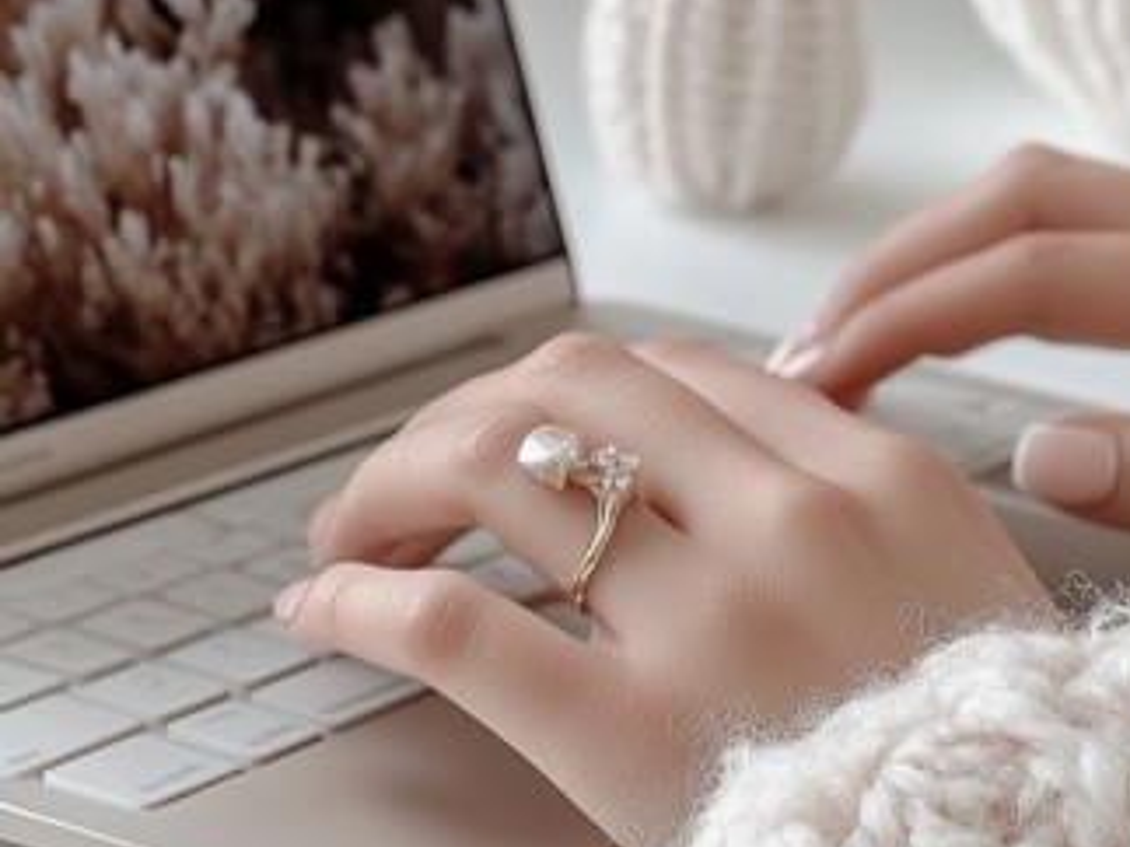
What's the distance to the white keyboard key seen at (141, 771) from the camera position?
That's 0.718m.

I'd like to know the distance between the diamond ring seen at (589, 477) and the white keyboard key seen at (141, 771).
Somewhere around 0.069m.

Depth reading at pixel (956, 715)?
It's about 0.667m away.

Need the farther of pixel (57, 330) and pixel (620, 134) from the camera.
Pixel (620, 134), I'd say.

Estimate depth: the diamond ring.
0.737m, roughly.

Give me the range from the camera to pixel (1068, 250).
I'd estimate 0.824m.

